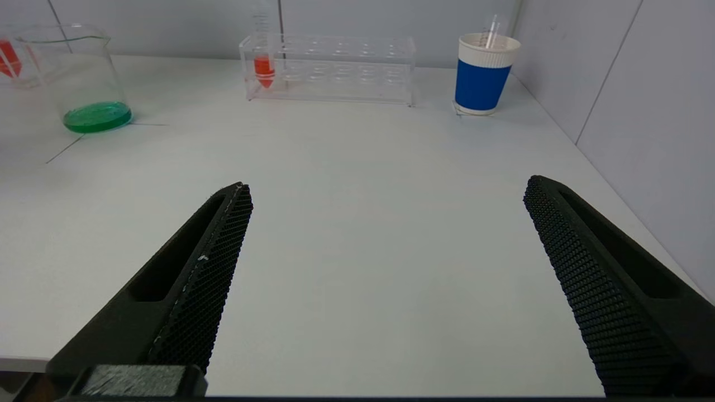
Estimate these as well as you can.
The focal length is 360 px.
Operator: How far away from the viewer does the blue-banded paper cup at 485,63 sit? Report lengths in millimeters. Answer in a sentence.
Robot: The blue-banded paper cup at 485,63 sits 452 mm from the camera.
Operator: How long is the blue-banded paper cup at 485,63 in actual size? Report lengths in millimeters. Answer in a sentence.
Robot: The real-world length of the blue-banded paper cup at 485,63 comes to approximately 90 mm.
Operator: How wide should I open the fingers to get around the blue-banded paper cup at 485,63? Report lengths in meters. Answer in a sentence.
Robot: A gripper closing on the blue-banded paper cup at 485,63 needs an opening of about 0.064 m.
